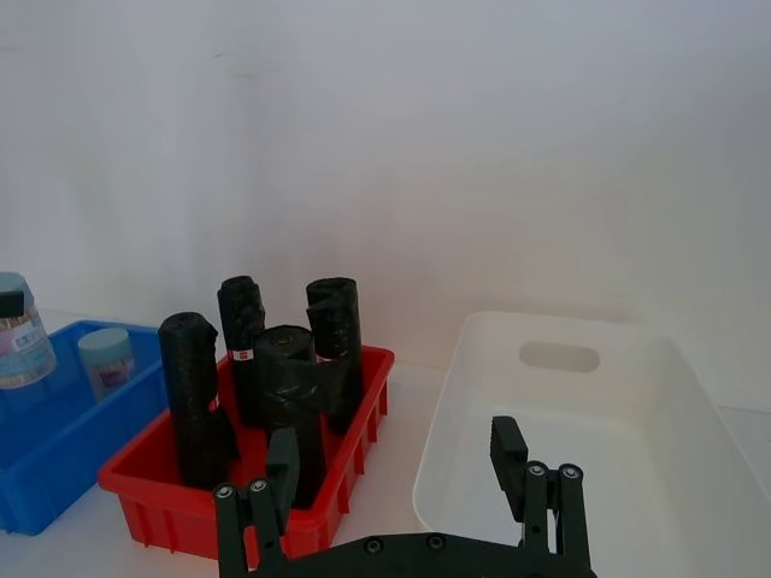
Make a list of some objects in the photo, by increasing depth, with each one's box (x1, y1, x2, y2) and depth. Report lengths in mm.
1. black plastic bag roll: [254, 325, 334, 509], 335 mm
2. red plastic bin: [99, 347, 394, 566], 343 mm
3. blue plastic bin: [0, 322, 167, 535], 383 mm
4. white plastic bin: [413, 312, 771, 578], 383 mm
5. black plastic bag roll: [158, 313, 239, 490], 391 mm
6. black plastic bag roll: [306, 277, 364, 435], 427 mm
7. black plastic bag roll: [217, 276, 265, 426], 448 mm
8. clear plastic jar: [78, 328, 135, 401], 502 mm

